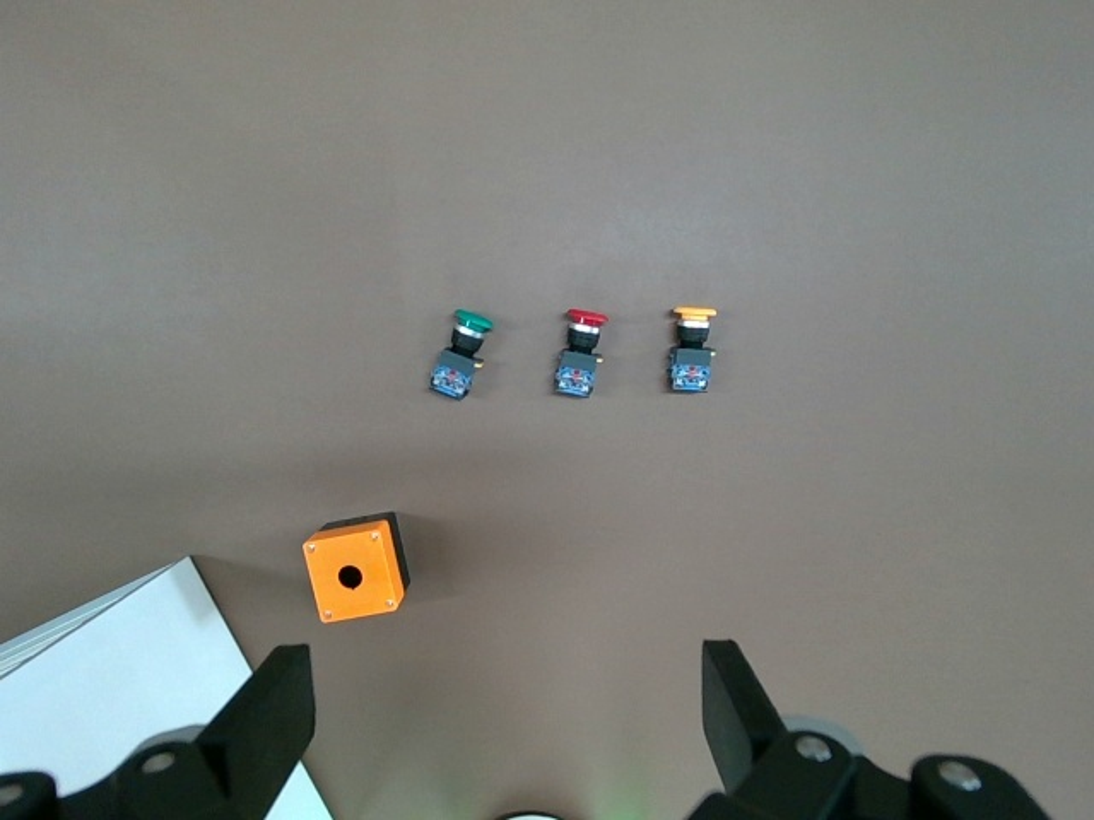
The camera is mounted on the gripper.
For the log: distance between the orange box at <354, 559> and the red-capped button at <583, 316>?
304mm
